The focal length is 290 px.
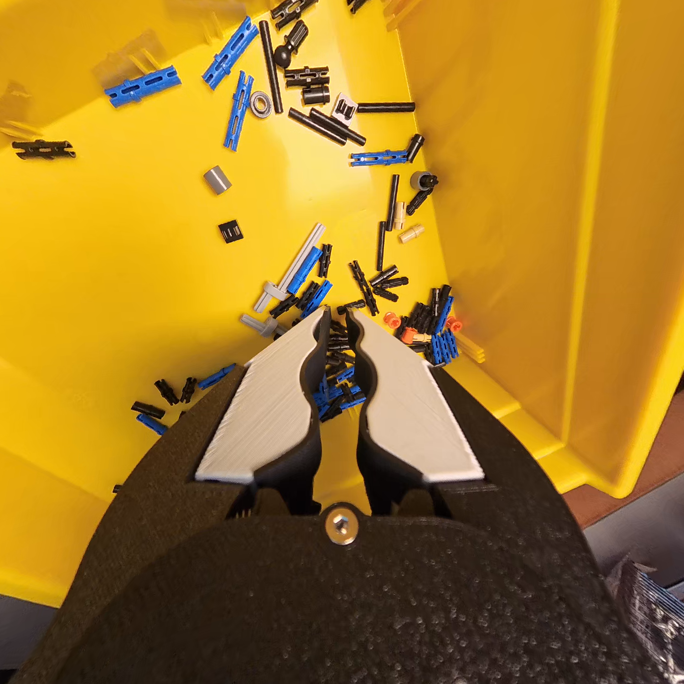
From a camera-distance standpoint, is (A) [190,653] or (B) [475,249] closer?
(A) [190,653]

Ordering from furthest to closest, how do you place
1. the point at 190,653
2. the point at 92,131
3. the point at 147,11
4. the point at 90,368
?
the point at 90,368
the point at 92,131
the point at 147,11
the point at 190,653

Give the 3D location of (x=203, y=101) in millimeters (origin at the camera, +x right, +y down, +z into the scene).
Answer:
(-49, -86, 102)

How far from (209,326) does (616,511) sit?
9.82 inches

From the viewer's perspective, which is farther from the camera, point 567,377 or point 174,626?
point 567,377

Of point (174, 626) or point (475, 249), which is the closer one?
point (174, 626)

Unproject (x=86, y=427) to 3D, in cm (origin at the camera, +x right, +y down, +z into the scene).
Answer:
(-14.2, 4.7, 15.9)

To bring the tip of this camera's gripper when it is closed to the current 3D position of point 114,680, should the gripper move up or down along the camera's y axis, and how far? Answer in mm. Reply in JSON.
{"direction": "down", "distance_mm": 57}

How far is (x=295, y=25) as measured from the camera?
95 mm

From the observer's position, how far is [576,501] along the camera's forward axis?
0.179 m

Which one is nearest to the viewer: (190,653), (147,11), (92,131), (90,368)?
(190,653)

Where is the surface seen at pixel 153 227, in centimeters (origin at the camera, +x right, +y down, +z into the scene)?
(-7.7, -4.7, 11.8)

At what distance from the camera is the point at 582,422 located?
0.119 m

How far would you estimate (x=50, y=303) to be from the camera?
0.407 feet

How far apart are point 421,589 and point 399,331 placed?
0.440 feet

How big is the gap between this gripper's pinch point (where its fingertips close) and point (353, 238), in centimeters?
3.9

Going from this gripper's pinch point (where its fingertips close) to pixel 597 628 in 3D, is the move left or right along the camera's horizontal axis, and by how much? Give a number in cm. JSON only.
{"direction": "right", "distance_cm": 3.9}

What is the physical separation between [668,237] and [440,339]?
0.393 feet

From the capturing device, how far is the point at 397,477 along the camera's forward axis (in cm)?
6.8

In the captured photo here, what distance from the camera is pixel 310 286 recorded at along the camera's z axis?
0.141 m

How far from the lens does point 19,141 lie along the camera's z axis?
0.315 feet

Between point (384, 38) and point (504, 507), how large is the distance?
0.152 m

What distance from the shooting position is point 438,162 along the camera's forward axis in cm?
12.0

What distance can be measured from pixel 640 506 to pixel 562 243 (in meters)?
0.188

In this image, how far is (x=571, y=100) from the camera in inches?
2.61

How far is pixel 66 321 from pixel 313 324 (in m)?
0.113

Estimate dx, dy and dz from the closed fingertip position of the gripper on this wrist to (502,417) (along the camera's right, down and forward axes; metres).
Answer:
(0.089, 0.056, 0.006)
